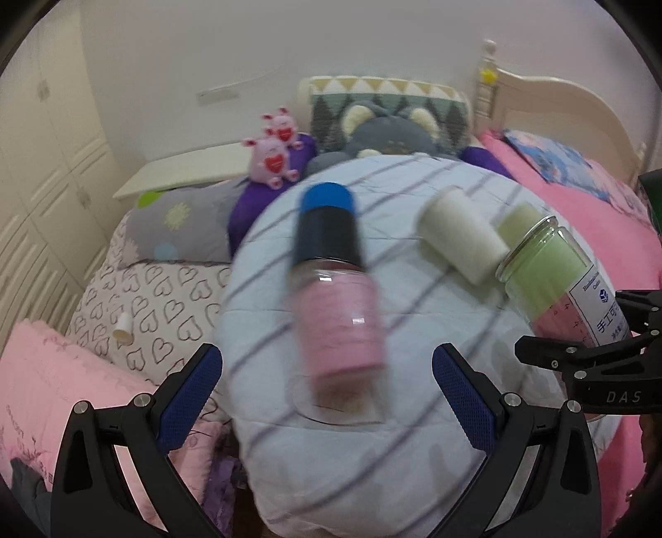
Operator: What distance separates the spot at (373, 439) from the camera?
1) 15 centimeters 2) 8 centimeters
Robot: 1
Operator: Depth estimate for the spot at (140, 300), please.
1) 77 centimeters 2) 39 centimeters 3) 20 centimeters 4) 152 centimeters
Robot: 1
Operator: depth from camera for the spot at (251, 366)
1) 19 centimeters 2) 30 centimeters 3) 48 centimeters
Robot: 1
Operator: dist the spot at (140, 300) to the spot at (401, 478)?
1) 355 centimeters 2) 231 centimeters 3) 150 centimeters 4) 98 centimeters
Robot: 4
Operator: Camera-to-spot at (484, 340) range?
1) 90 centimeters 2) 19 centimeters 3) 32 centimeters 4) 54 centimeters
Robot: 2
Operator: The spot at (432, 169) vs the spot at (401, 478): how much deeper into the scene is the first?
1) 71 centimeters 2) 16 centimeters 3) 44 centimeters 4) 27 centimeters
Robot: 4
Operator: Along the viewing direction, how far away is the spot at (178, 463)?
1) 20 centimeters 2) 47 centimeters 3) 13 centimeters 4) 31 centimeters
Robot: 4
